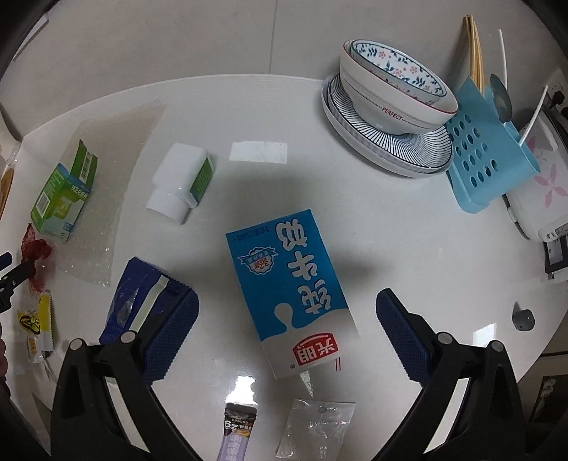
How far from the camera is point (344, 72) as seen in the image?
0.182 metres

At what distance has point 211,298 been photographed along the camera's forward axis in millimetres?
169

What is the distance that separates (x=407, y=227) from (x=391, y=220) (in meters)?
0.022

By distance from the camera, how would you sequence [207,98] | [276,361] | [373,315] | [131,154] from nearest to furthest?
1. [276,361]
2. [373,315]
3. [131,154]
4. [207,98]

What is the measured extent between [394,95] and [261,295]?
0.661 ft

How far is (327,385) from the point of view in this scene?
0.155 metres

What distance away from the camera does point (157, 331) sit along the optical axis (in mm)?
67

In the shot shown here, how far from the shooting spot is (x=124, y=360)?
47 mm

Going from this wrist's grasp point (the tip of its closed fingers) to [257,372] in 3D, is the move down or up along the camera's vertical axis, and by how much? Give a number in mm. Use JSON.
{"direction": "down", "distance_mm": 81}

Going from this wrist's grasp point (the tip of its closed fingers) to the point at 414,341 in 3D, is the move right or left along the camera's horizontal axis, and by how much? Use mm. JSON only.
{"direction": "right", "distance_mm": 48}

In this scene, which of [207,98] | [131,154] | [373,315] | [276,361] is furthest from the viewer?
[207,98]

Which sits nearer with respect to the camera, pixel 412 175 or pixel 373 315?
pixel 373 315

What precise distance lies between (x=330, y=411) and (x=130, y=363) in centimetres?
17.9

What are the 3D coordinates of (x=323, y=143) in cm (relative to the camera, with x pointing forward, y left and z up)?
(23.5, -4.0, 10.0)

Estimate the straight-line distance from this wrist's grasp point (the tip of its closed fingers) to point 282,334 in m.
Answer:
0.031

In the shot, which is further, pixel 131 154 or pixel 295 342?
pixel 131 154

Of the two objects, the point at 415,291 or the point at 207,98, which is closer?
the point at 415,291

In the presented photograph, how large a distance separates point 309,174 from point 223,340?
17.7 centimetres

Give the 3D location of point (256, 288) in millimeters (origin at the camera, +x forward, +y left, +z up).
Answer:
(138, 21, -37)

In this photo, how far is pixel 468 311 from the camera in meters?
0.191

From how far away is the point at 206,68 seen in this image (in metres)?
0.246

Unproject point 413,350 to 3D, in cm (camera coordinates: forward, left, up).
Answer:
(6.7, -4.9, -4.7)

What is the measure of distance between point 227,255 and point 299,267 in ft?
0.234

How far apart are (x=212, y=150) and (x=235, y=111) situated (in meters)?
0.067

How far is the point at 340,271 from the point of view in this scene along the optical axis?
190 mm

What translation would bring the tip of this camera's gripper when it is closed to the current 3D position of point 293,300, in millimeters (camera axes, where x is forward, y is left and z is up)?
(8, -1, -9)

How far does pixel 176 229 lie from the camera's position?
18.4 cm
